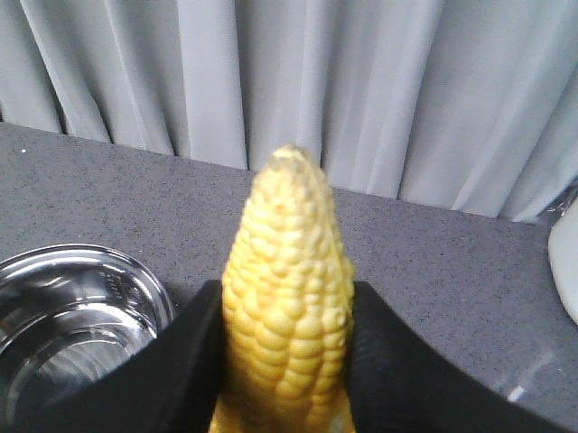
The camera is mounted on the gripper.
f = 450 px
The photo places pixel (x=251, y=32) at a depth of 581 millimeters.
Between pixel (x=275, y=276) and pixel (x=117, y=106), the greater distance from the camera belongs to pixel (x=117, y=106).
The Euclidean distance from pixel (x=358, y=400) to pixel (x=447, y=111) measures 553 millimeters.
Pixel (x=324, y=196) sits 105 millimeters from the camera.
